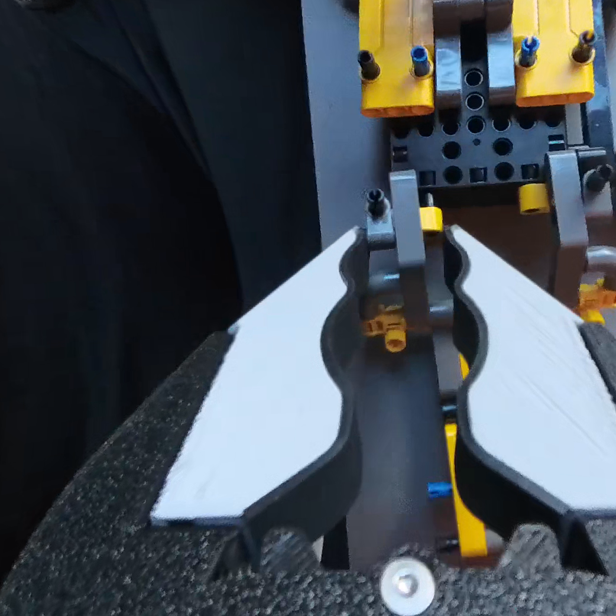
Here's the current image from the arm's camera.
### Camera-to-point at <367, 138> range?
17.7 cm

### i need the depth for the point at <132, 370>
21.4 cm

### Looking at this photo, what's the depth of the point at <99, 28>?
29.7 cm

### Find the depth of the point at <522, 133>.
13.8 cm

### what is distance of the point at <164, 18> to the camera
28.3 cm

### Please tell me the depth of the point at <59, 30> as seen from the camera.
30.2 cm

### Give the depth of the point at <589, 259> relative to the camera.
12.9 cm

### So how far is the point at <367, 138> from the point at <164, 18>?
17.6 cm

